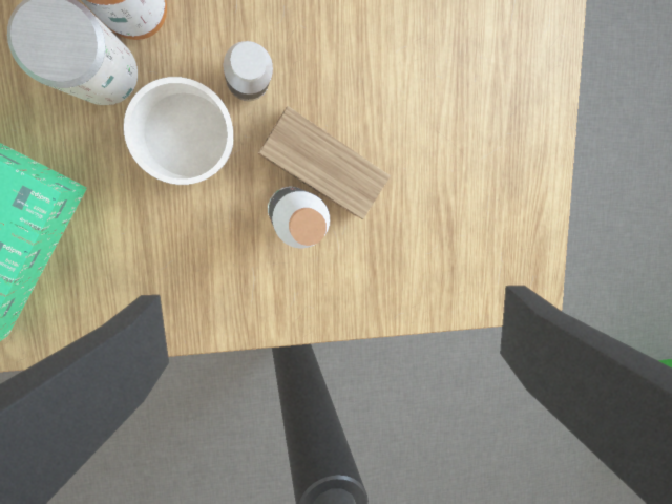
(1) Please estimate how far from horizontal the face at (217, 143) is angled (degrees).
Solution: 0 deg
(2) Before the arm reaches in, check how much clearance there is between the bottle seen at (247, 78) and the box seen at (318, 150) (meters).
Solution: 0.026 metres
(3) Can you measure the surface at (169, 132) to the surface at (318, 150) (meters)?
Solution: 0.154 metres
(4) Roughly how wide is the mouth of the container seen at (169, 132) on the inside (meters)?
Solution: 0.085 metres
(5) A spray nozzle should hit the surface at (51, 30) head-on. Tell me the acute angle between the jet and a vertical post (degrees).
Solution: 0 deg
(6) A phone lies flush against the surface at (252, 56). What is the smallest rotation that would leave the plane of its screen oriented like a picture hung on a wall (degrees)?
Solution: 90 deg
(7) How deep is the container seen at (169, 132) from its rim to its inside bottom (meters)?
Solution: 0.059 metres
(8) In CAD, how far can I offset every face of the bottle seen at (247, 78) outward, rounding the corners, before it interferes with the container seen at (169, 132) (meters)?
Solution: 0.016 metres
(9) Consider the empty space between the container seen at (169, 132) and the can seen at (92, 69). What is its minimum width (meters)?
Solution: 0.017 metres
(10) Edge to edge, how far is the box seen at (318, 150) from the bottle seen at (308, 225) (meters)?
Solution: 0.007 metres
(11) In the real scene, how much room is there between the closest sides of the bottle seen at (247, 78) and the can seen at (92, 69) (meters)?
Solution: 0.084 metres
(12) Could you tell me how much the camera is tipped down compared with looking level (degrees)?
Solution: 75 deg
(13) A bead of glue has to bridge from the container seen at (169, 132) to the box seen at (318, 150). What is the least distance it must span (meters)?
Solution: 0.026 metres
